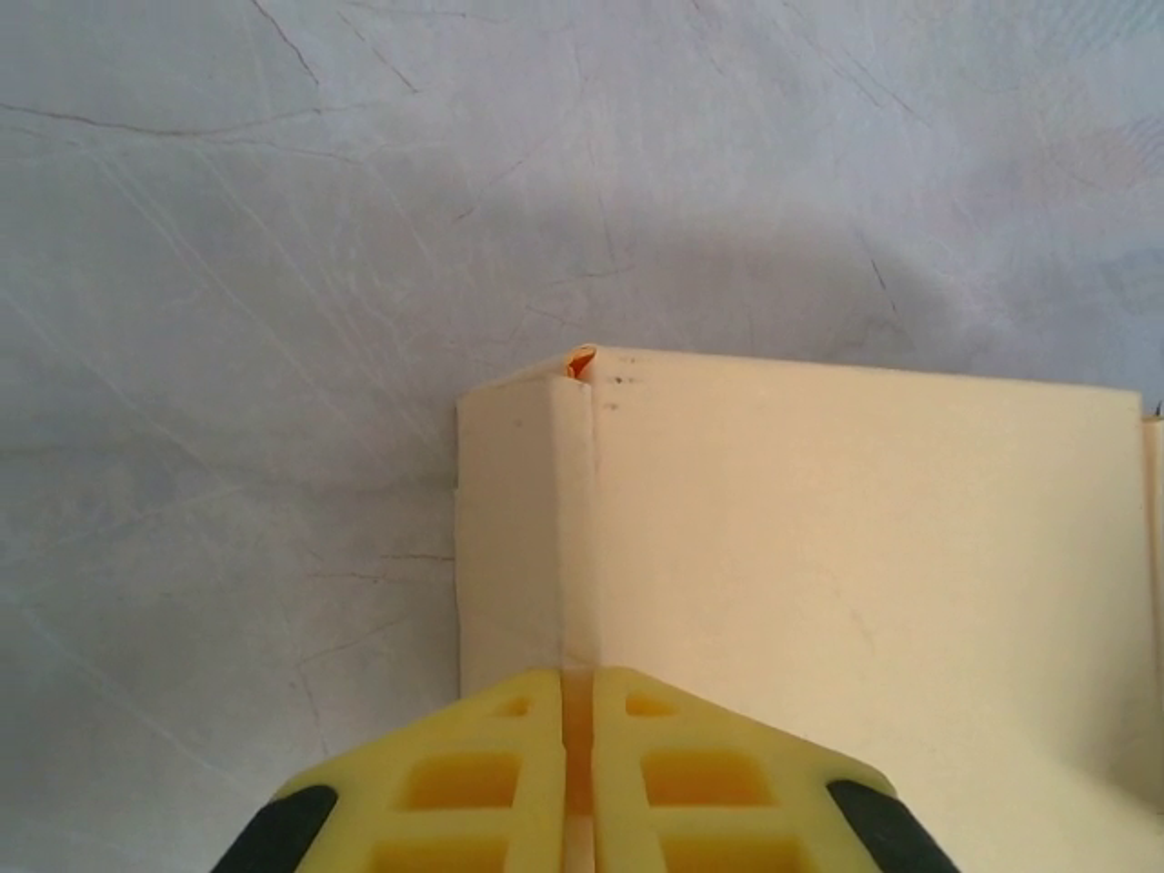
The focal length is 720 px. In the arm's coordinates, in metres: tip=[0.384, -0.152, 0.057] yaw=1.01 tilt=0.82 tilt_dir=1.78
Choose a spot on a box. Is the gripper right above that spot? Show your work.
Box: pixel (819, 528)
Spot straight below the gripper: (455, 663)
Offset right in the image: about 0.050 m
Offset up in the image: about 0.022 m
Image right, in the arm's axes = (cos(yaw), sin(yaw)) = (cos(1.01), sin(1.01)) = (0.532, 0.847)
Image up, in the arm's axes = (-sin(yaw), cos(yaw)) = (-0.847, 0.532)
Move = offset right * image right + offset up * image up = 0.050 * (0.532, 0.847) + 0.022 * (-0.847, 0.532) = (0.008, 0.054) m
Goal = tip + move = (0.384, -0.152) + (0.008, 0.054) = (0.392, -0.098) m
Length of the move = sqrt(0.008^2 + 0.054^2) = 0.055 m
Lined up (within 0.02 m)? 0.055 >= 0.02, so no
